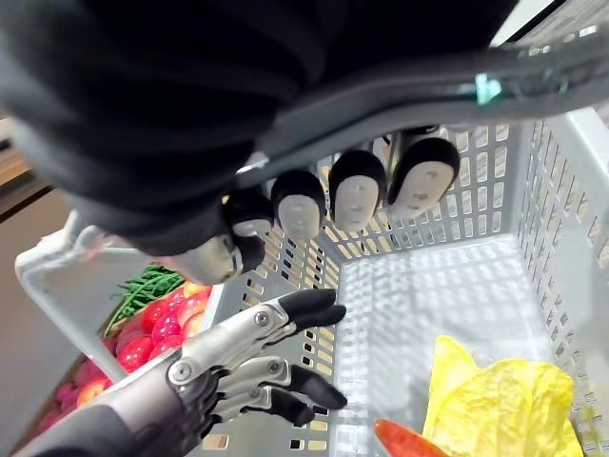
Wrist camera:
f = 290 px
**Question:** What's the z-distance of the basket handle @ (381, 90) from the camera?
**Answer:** 61 millimeters, roughly.

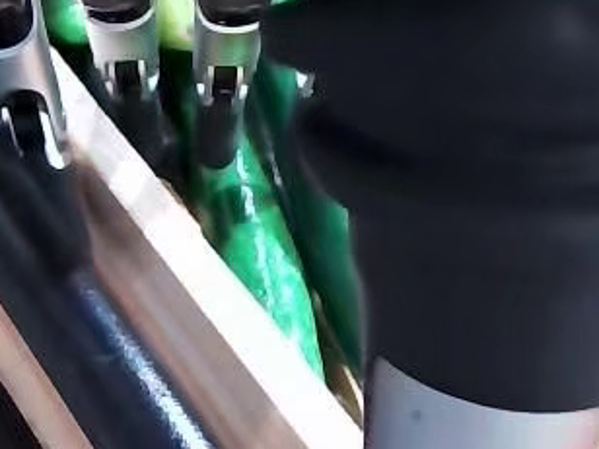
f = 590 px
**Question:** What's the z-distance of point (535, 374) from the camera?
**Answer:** 66 millimeters, roughly.

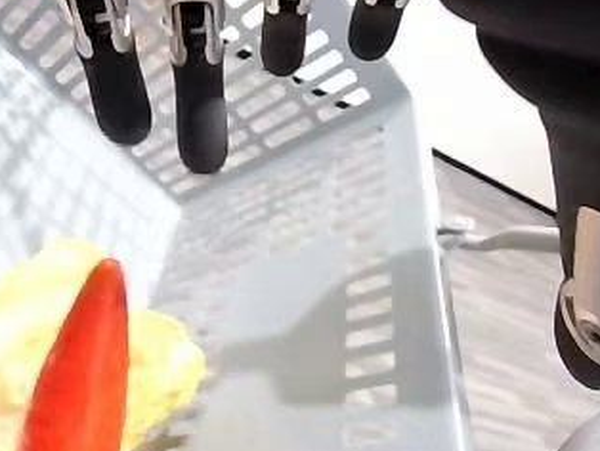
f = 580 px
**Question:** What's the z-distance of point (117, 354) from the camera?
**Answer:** 199 millimeters, roughly.

